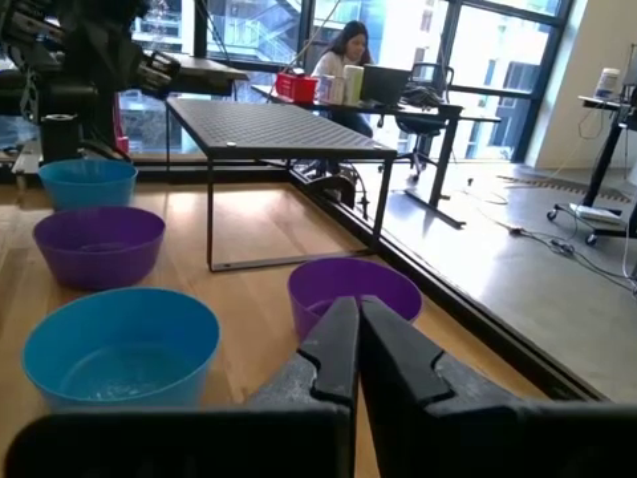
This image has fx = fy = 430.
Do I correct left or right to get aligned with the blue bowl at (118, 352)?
Left.
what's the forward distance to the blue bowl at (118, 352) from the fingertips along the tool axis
Roughly 177 mm.
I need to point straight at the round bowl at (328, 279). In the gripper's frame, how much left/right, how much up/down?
2 mm to the left, then 128 mm down.
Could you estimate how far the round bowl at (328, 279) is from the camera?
Roughly 424 mm.
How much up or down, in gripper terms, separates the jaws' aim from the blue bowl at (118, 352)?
136 mm down.
